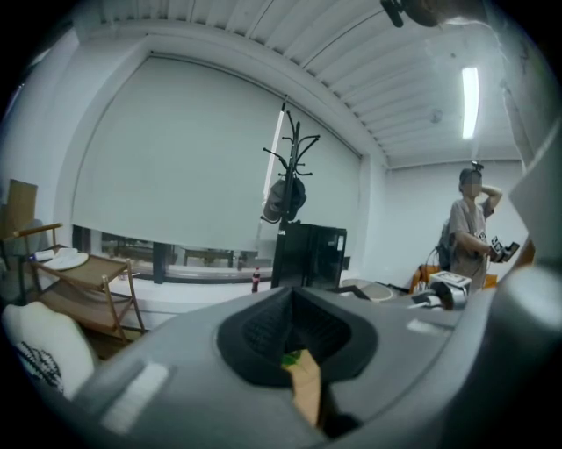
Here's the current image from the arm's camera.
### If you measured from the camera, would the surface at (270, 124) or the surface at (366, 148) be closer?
the surface at (270, 124)

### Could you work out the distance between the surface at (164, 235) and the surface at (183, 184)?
15.9 inches

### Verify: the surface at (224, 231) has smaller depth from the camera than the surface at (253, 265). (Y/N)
Y

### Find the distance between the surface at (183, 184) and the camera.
32.8 inches

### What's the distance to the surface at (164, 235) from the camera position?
30.6 inches

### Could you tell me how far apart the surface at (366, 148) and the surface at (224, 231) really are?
102.2 inches

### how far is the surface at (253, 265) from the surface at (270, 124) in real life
58.5 inches

